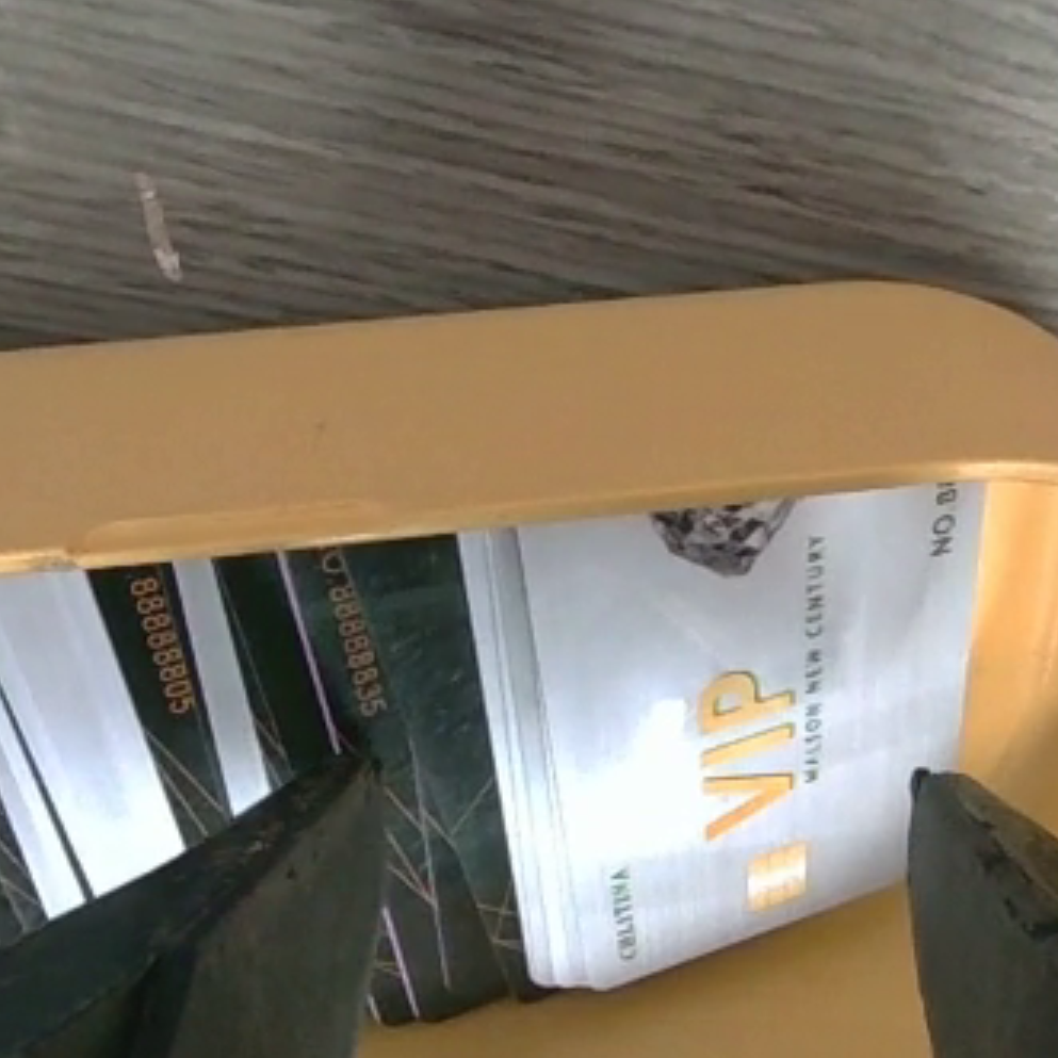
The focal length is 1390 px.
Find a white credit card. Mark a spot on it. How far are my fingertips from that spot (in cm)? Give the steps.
Where the fingertips would meet: pixel (641, 785), depth ≈ 14.9 cm
White credit card: pixel (752, 628), depth ≈ 15.0 cm
Forward = object depth - fingertip depth = 15.0 - 14.9 = 0.1 cm
Right of the fingertips ≈ 1.2 cm
Down from the fingertips ≈ -1.7 cm
Total distance = √(forward² + right² + down²) = √(0.1² + 1.2² + (-1.7)²) = 2.1 cm
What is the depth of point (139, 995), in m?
0.082
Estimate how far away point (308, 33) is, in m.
0.126
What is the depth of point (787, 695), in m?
0.157
